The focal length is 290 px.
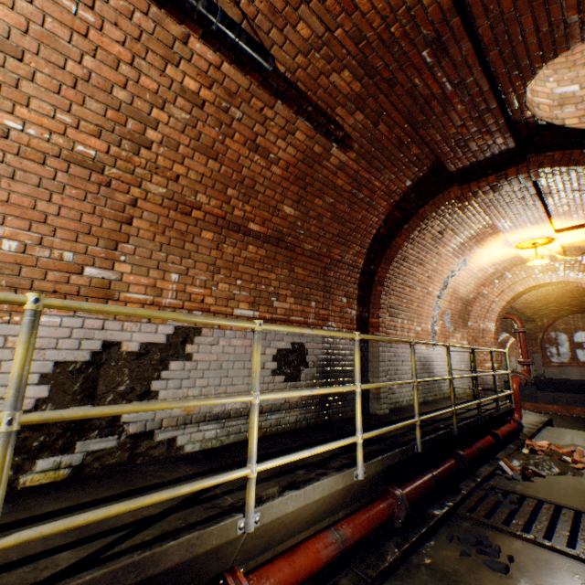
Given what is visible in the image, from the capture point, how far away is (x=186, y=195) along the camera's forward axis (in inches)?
123

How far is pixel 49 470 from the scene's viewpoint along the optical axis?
2.28 metres

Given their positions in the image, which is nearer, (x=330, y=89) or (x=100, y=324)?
(x=100, y=324)

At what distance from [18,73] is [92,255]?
138cm

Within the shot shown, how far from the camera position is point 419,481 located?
3.58 meters

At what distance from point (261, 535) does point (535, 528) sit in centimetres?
361

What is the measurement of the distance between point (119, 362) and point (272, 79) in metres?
3.10

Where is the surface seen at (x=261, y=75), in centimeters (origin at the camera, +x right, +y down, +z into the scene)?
(-30, -210, 282)

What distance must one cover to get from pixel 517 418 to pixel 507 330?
1692 centimetres

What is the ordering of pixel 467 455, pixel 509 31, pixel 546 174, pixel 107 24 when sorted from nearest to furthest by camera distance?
pixel 107 24 < pixel 509 31 < pixel 546 174 < pixel 467 455

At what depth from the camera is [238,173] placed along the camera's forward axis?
3.36 meters

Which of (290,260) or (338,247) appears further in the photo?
(338,247)

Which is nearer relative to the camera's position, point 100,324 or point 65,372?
point 65,372

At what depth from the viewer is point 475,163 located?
13.8 feet

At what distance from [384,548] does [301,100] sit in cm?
468

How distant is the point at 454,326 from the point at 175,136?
29.0 ft

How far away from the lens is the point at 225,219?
3.48 meters

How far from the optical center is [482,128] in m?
3.56

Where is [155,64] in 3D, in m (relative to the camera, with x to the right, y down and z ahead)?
(-1.16, -1.93, 2.48)

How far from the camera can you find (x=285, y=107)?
10.3ft

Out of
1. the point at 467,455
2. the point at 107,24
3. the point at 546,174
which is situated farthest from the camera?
the point at 467,455

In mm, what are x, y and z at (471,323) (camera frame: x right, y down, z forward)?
(5828, 999, 9539)

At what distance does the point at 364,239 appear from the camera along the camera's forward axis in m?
5.10
